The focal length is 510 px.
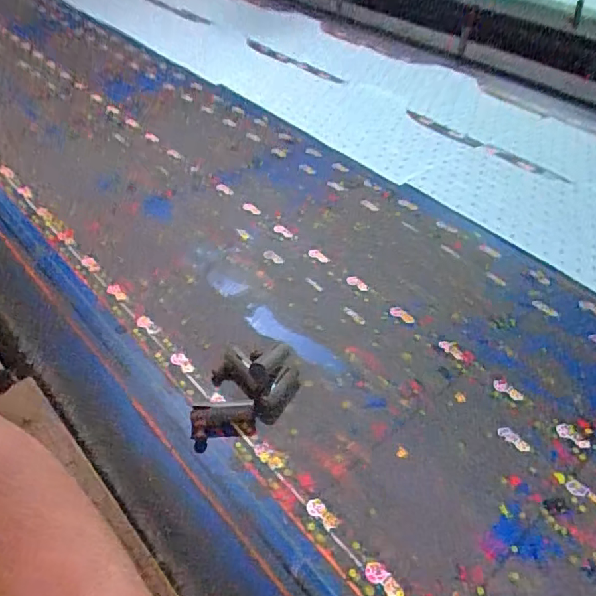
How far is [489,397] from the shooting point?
557 millimetres

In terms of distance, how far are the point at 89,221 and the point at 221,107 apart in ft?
1.313

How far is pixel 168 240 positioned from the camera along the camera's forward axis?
0.746 meters

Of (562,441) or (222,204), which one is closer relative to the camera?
(562,441)

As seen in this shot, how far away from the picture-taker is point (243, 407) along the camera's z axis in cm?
52.0

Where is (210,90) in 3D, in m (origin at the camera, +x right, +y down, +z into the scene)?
(-0.180, -0.428, 1.044)

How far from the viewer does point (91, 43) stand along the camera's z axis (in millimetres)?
1241

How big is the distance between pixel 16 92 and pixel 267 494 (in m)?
1.004

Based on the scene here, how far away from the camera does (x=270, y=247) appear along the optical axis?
0.733 m

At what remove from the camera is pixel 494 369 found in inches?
23.11

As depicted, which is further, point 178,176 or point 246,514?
point 178,176

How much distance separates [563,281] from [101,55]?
3.811ft

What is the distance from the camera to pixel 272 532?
1.470ft

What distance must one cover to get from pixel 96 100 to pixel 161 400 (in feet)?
2.418

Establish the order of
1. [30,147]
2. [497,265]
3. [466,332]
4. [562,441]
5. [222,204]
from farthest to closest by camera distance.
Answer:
[30,147] → [222,204] → [497,265] → [466,332] → [562,441]

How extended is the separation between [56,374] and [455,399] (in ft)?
1.466

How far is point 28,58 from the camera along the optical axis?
1.229 meters

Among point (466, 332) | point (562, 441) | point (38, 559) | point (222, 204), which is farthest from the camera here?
point (222, 204)

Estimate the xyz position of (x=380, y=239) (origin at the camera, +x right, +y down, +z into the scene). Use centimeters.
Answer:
(12.1, -8.5, 74.0)

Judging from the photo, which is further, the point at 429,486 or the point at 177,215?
the point at 177,215

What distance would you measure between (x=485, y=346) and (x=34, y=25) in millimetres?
1340

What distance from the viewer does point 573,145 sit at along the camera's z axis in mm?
977

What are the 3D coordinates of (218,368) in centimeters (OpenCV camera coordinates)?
(-8.8, 7.8, 56.4)
